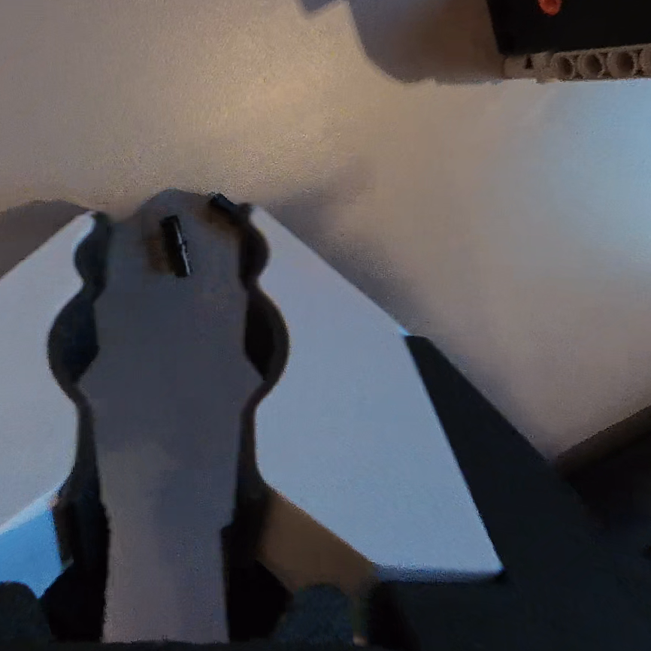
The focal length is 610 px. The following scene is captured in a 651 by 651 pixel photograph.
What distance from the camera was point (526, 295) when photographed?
21.2 cm

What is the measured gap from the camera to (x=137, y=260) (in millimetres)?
152

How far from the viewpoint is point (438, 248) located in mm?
191

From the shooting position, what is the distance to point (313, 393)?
87mm

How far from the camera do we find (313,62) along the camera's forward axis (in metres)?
0.154

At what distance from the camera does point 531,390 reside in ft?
0.746

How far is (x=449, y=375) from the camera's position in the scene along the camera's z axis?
9.5cm
